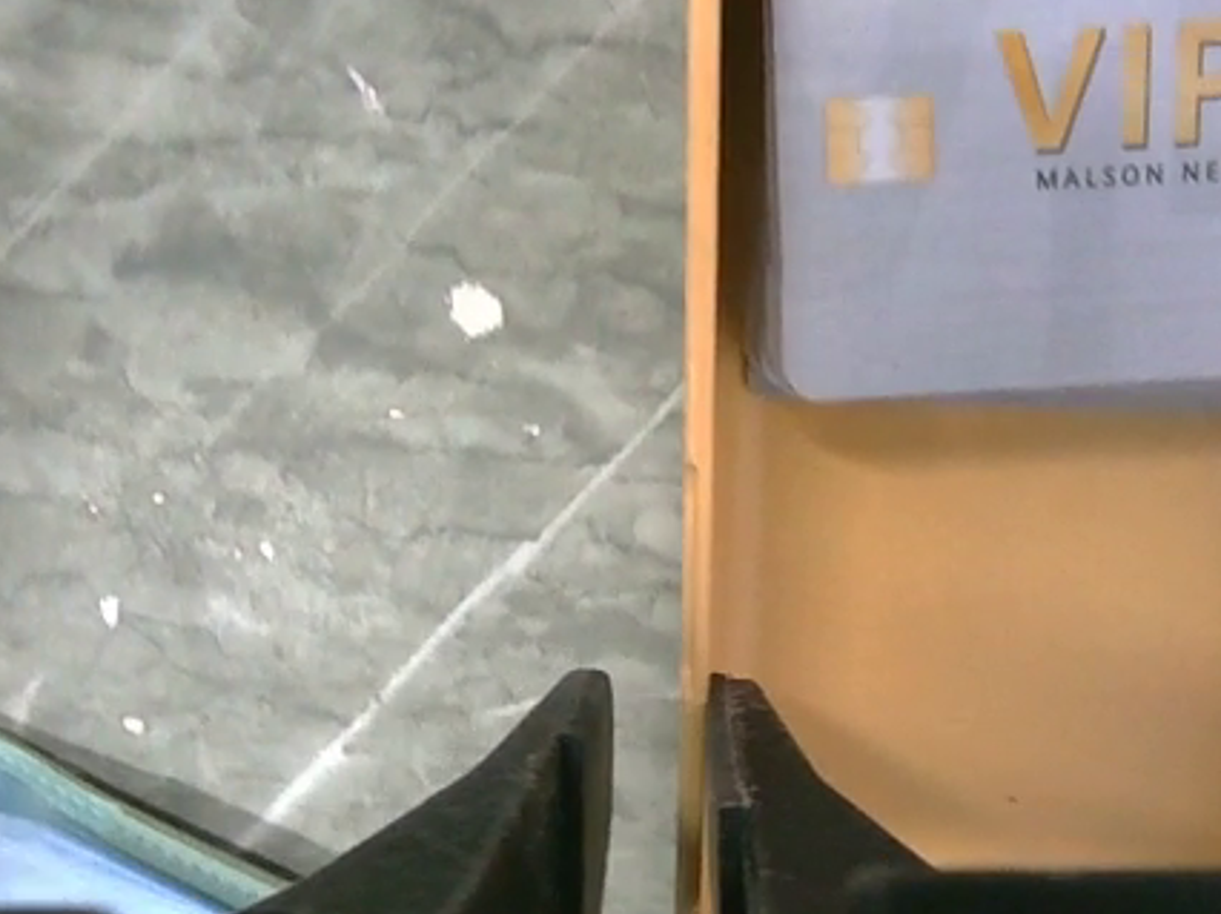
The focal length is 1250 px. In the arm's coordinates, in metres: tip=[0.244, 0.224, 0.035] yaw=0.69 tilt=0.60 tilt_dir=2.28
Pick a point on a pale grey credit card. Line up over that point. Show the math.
Pale grey credit card: at (1185, 113)
Going straight down, the gripper lands at: (667, 627)
Gap right in the image ≈ 0.055 m
Gap up in the image ≈ 0.067 m
Image right, in the arm's axes = (cos(yaw), sin(yaw)) = (cos(0.69), sin(0.69)) = (0.771, 0.637)
Image up, in the arm's axes = (-sin(yaw), cos(yaw)) = (-0.637, 0.771)
Move = gap right * image right + gap up * image up = 0.055 * (0.771, 0.637) + 0.067 * (-0.637, 0.771) = (0.000, 0.087) m
Goal = tip + move = (0.244, 0.224) + (0.000, 0.087) = (0.244, 0.311) m
Distance to move = sqrt(0.000^2 + 0.087^2) = 0.087 m
Lined up before moving (within 0.02 m)? 0.087 >= 0.02, so no
